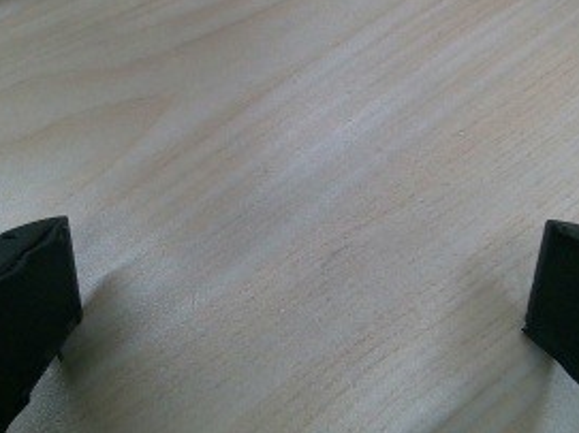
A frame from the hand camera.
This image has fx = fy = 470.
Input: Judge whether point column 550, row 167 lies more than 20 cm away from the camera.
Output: no
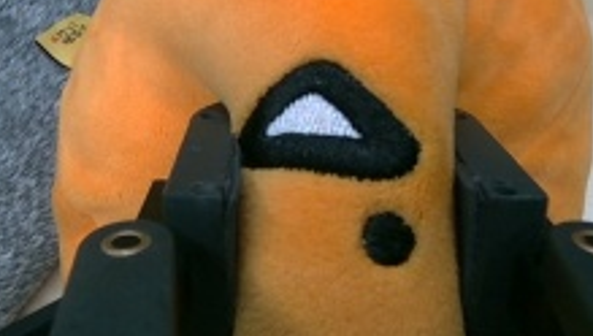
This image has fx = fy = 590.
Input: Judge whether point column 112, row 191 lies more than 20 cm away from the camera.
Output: no
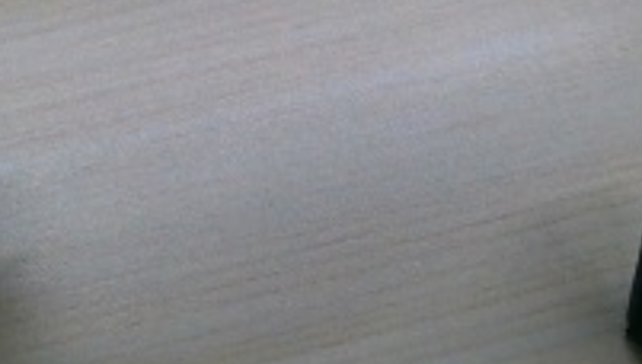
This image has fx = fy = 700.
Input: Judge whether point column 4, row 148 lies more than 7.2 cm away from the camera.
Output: yes
